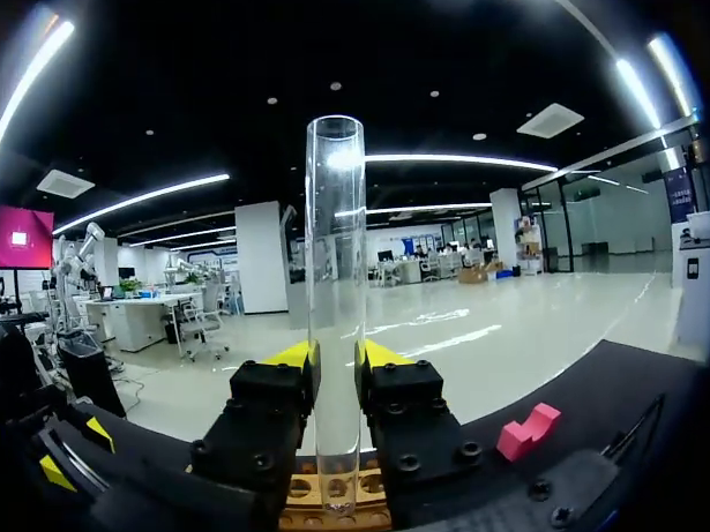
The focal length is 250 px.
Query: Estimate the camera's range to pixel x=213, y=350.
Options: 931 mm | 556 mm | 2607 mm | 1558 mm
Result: 2607 mm
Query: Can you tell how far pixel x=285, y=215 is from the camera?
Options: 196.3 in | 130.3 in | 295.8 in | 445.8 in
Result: 196.3 in
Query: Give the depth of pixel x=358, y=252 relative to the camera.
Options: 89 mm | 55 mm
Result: 89 mm
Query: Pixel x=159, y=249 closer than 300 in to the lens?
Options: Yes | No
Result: Yes
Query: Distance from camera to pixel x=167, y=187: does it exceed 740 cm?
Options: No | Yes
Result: No
